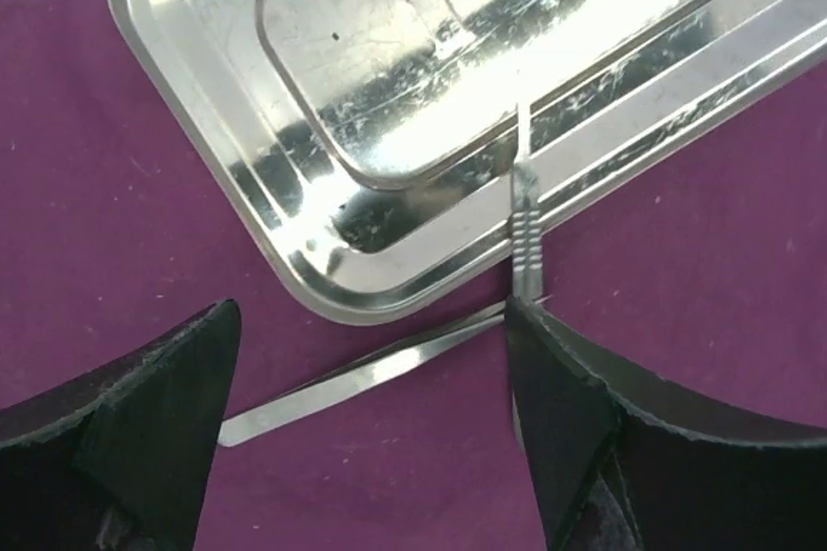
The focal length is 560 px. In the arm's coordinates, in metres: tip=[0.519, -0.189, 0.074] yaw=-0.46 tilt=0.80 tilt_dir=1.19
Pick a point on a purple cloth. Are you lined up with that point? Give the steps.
Purple cloth: at (87, 230)
Going straight down, the gripper lands at: (388, 275)
Gap right in the image: about -0.111 m
Gap up in the image: about 0.014 m
Image right, in the arm's axes = (cos(yaw), sin(yaw)) = (cos(-0.46), sin(-0.46)) = (0.896, -0.444)
Image up, in the arm's axes = (-sin(yaw), cos(yaw)) = (0.444, 0.896)
Move = gap right * image right + gap up * image up = -0.111 * (0.896, -0.444) + 0.014 * (0.444, 0.896) = (-0.093, 0.062) m
New position = tip + move = (0.519, -0.189) + (-0.093, 0.062) = (0.426, -0.127) m
Distance to move = sqrt((-0.093)^2 + 0.062^2) = 0.112 m
Lined up (within 0.02 m)? 0.112 >= 0.02, so no
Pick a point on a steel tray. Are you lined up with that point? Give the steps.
Steel tray: at (342, 26)
Going straight down, the gripper lands at: (388, 275)
Gap right in the image: about -0.017 m
Gap up in the image: about 0.086 m
Image right, in the arm's axes = (cos(yaw), sin(yaw)) = (cos(-0.46), sin(-0.46)) = (0.896, -0.444)
Image up, in the arm's axes = (-sin(yaw), cos(yaw)) = (0.444, 0.896)
Move = gap right * image right + gap up * image up = -0.017 * (0.896, -0.444) + 0.086 * (0.444, 0.896) = (0.023, 0.085) m
New position = tip + move = (0.519, -0.189) + (0.023, 0.085) = (0.542, -0.104) m
Distance to move = sqrt(0.023^2 + 0.085^2) = 0.088 m
Lined up (within 0.02 m)? 0.088 >= 0.02, so no
